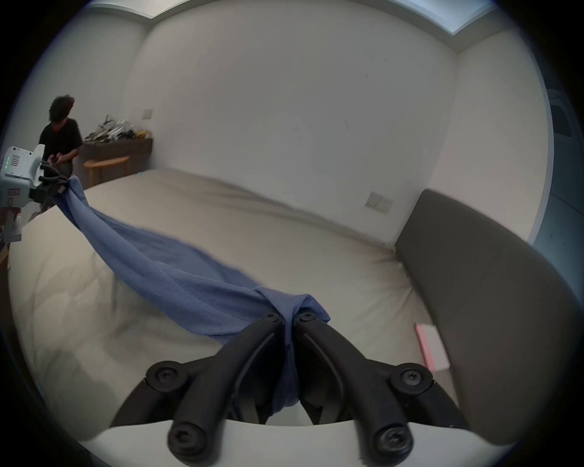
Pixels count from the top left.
Between the spot at (x=218, y=184) and the spot at (x=327, y=264), what's closest to the camera?
[A] the spot at (x=218, y=184)
[B] the spot at (x=327, y=264)
-> [B] the spot at (x=327, y=264)
Work out how far the spot at (x=340, y=304) is from the camera's viewpoint.
[A] 20.7 inches
[B] 13.5 inches
-> [A] 20.7 inches
Find the distance between the spot at (x=377, y=185) and the camera.
[A] 73.3 inches
[B] 39.3 inches
-> [B] 39.3 inches
